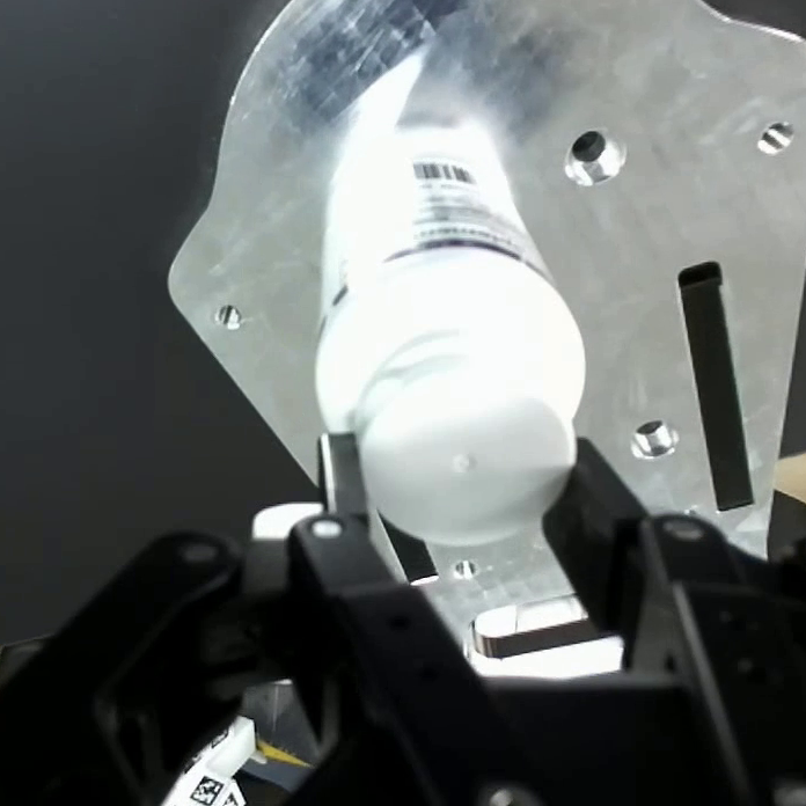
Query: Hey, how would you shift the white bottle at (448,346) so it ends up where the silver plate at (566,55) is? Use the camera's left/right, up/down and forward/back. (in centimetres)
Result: right 4.1 centimeters, then up 7.9 centimeters, then forward 6.4 centimeters
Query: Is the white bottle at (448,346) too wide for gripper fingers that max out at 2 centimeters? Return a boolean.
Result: true
